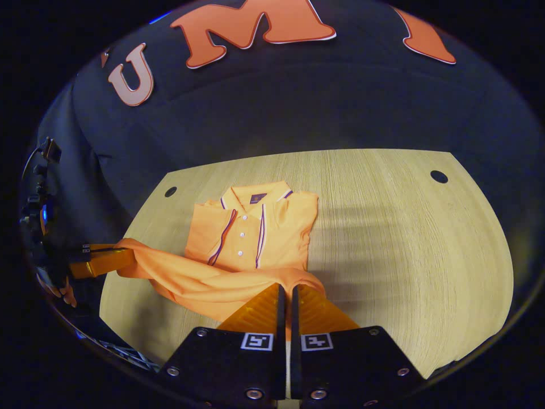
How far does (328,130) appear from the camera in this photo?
43.1 cm

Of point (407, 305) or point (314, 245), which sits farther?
point (314, 245)

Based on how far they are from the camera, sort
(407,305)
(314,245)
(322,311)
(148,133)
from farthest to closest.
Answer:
(148,133)
(314,245)
(407,305)
(322,311)

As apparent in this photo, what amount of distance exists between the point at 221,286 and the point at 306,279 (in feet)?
0.29

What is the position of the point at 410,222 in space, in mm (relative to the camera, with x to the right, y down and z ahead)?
(250, 37, 261)

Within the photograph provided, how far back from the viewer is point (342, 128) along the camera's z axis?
413 mm

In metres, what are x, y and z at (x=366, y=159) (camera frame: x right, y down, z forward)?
(0.248, -0.139, 0.427)

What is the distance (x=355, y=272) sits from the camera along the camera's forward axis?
235 mm

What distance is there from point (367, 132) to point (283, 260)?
41.8cm

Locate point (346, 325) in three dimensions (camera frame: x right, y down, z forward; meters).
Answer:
(0.039, 0.076, 0.073)

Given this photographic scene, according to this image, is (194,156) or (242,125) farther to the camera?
(194,156)

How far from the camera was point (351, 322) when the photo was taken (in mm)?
75

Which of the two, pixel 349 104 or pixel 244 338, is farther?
pixel 349 104

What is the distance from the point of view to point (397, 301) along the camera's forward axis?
0.18 meters

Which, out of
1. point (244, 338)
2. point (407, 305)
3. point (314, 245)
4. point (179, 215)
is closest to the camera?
point (244, 338)

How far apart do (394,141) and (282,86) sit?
0.35m

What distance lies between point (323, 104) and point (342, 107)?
0.151 feet

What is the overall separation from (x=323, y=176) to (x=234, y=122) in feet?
0.97

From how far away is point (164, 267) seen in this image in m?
0.19

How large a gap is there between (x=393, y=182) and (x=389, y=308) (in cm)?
30.1

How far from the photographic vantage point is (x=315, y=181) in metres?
0.41

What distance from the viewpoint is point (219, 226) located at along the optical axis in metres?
0.36

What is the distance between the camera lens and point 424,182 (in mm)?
314
